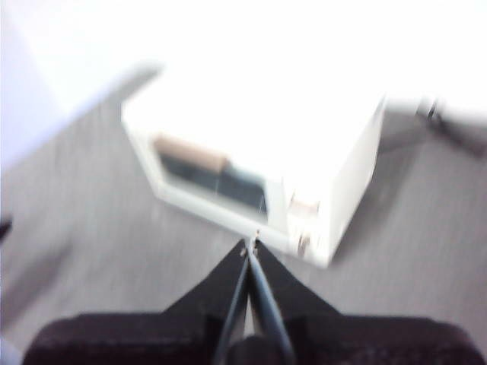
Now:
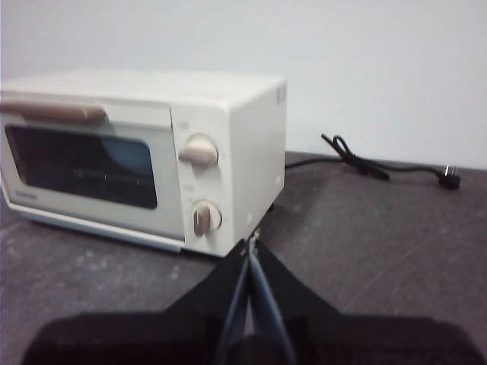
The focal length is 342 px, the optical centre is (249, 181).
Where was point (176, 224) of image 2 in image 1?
[283, 238]
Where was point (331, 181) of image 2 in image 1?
[420, 158]
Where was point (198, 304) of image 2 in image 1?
on the gripper
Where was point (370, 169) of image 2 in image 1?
[464, 146]
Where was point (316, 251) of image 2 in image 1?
[399, 250]
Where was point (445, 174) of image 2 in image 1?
out of view
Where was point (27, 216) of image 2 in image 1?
[168, 205]
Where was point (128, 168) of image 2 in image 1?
[245, 196]
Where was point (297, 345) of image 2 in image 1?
on the gripper
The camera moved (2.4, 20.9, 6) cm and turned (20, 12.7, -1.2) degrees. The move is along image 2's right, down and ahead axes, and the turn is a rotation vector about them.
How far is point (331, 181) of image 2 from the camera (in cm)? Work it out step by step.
Match in image 1: (420, 158)
Lens distortion: small
With the camera's turn undone = (420, 158) rotated by (-20, -12.7, 1.2) degrees = (337, 280)
Disparity in y = 280 − 181 = 99 px
Pixels from centre = 280 − 181 = 99 px
Depth = (focal length × move down − pixels from centre × move ahead) ÷ disparity = (342 × 20.9 − 99 × 6) ÷ 99 = (7147.8 − 594) ÷ 99 = 6553.8 ÷ 99 = 66.2 cm
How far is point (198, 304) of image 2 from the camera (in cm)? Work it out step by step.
Match in image 1: it moves with the camera, so can't triangulate
Depth by eye ≈ 8.3 cm
